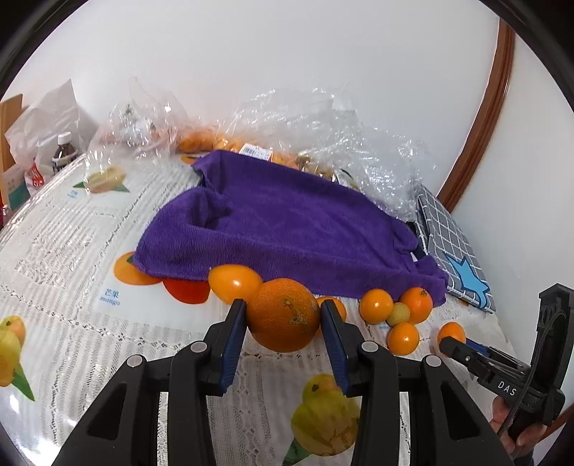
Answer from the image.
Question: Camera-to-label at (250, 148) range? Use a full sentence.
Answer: From where the picture was taken, the label at (250, 148) is about 37.6 cm away.

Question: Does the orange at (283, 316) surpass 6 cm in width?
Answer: no

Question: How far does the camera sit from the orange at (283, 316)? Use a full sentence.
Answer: The distance from the camera to the orange at (283, 316) comes out to 10.3 cm.

